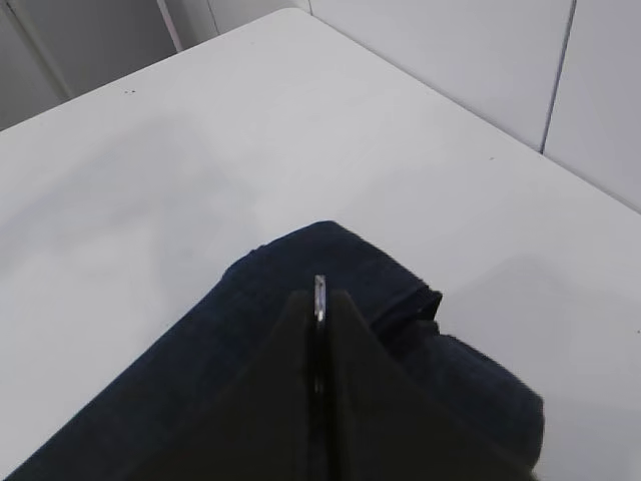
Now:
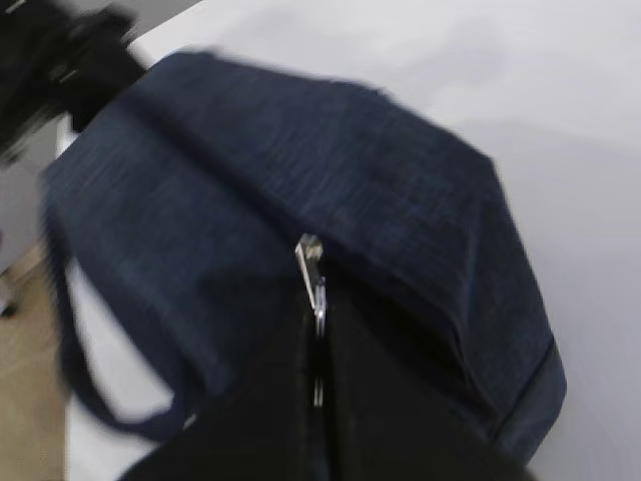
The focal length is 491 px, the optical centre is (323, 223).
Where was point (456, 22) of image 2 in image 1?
[299, 165]
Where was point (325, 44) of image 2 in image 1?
[170, 186]
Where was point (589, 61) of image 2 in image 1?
[421, 200]
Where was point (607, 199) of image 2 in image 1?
[468, 328]
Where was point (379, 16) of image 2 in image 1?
[223, 158]
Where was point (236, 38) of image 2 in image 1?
[63, 180]
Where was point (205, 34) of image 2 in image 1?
[22, 176]
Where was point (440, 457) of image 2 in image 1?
on the gripper
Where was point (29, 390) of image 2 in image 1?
out of view
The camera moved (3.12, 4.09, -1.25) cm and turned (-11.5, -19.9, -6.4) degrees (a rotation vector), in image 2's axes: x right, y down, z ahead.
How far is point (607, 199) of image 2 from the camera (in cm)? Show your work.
Match in image 1: (468, 328)
Lens distortion: small
With the camera's turn undone = (468, 328) rotated by (11.5, 19.9, 6.4) degrees = (666, 265)
Disparity in y = 265 - 199 = 66 px
Pixels from centre = 265 - 223 = 42 px
Depth = (focal length * move down - pixels from centre * move ahead) / disparity = (491 * 4.09 - 42 * (-1.25)) / 66 = (2008.19 - (-52.5)) / 66 = 2060.69 / 66 = 31.2 cm
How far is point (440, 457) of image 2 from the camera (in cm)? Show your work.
Match in image 1: it moves with the camera, so can't triangulate
Depth by eye ≈ 5.9 cm
